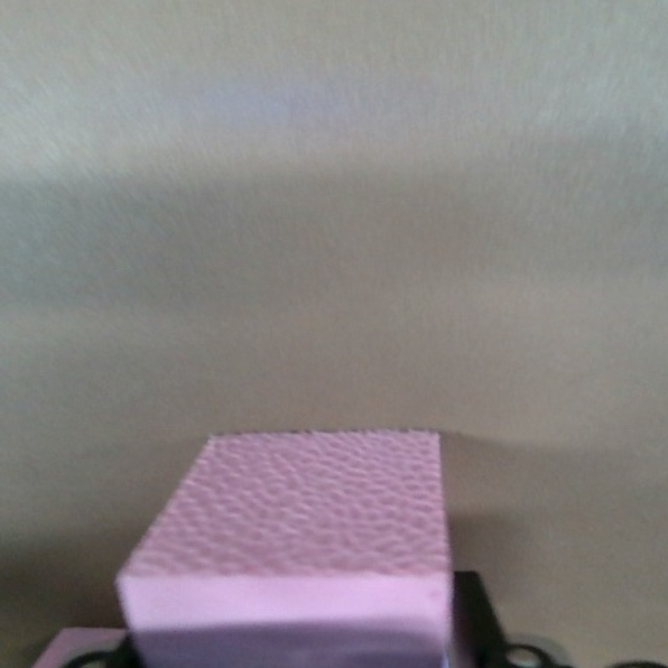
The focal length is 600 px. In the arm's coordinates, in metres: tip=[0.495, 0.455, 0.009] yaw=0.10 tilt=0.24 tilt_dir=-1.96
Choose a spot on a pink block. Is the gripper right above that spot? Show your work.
Pink block: at (287, 586)
Spot straight below the gripper: (325, 593)
Error right in the image ≈ 0.002 m
Error up in the image ≈ 0.038 m
Image right, in the arm's axes = (cos(yaw), sin(yaw)) = (cos(0.10), sin(0.10)) = (0.995, 0.100)
Image up, in the arm's axes = (-sin(yaw), cos(yaw)) = (-0.100, 0.995)
Move = error right × image right + error up × image up = 0.002 × (0.995, 0.100) + 0.038 × (-0.100, 0.995) = (-0.002, 0.038) m
Target = tip + move = (0.495, 0.455) + (-0.002, 0.038) = (0.493, 0.493) m
Distance to move = √((-0.002)² + 0.038²) = 0.038 m
Lined up (within 0.02 m)? 0.038 ≥ 0.02, so no
